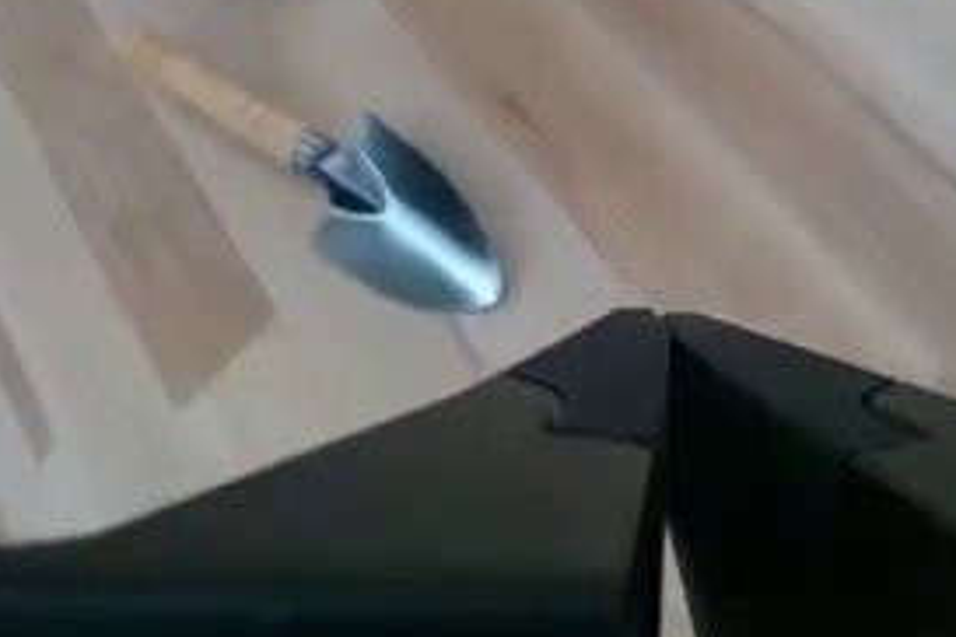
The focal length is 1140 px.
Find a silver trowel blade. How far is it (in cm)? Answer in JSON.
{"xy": [400, 236], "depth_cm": 33.2}
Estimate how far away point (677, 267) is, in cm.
30.1
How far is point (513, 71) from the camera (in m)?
0.34
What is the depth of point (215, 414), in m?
0.35
